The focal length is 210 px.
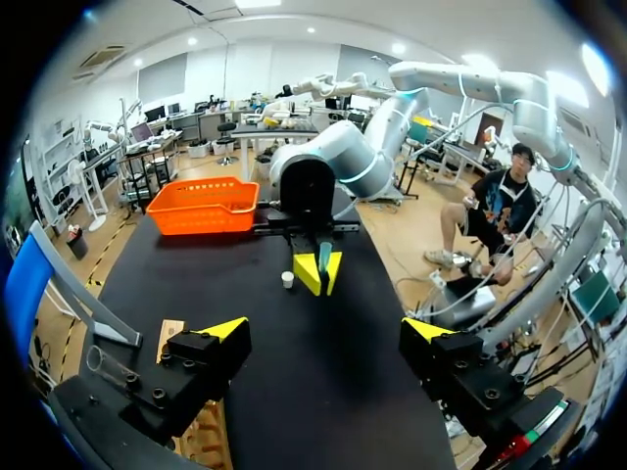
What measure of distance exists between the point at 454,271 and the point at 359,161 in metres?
1.660

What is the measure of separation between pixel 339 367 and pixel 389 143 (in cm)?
46.2

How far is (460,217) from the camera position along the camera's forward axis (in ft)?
4.458

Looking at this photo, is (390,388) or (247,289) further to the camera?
(247,289)

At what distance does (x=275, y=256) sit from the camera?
0.439 metres

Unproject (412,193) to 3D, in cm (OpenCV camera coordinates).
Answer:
(123.9, -72.2, 265.3)

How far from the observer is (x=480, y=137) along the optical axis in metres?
4.420

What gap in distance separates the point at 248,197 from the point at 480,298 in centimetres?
129.0

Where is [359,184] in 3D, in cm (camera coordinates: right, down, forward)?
(7.0, -12.0, 39.7)

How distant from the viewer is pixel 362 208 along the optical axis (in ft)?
6.966

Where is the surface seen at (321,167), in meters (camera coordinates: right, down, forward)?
(-0.002, -0.093, 0.238)

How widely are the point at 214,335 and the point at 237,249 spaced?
0.392 meters

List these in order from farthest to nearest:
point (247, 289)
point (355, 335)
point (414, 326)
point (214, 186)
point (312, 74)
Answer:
point (312, 74)
point (214, 186)
point (247, 289)
point (355, 335)
point (414, 326)

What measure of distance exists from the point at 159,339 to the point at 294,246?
0.999 feet

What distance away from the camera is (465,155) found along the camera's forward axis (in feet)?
8.189

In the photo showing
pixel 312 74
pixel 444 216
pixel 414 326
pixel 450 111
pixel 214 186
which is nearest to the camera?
pixel 414 326

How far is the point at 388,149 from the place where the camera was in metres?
0.420

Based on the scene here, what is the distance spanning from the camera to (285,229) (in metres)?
0.251

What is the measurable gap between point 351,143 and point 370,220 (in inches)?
66.57

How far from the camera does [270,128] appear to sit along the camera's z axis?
1.470 metres

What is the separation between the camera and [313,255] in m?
0.209

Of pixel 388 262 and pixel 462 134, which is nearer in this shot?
pixel 388 262
